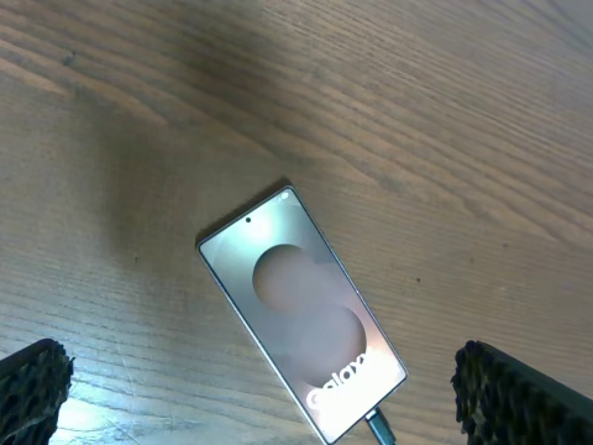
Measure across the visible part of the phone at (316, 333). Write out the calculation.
Actual size ≈ 16.0 cm
Opposite edges: (241, 212), (366, 412)
Size in pixels = sqrt((366 - 241)^2 + (412 - 212)^2) = 236 px
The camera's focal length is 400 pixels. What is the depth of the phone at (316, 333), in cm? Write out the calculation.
Depth = focal length * actual size / size in pixels = 400 * 16.0 / 236 = 27.1 cm
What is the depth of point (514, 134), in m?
0.35
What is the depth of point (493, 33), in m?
0.36
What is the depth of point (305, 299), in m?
0.27
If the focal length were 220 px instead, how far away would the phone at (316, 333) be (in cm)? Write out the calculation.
Depth = focal length * actual size / size in pixels = 220 * 16.0 / 236 = 14.9 cm
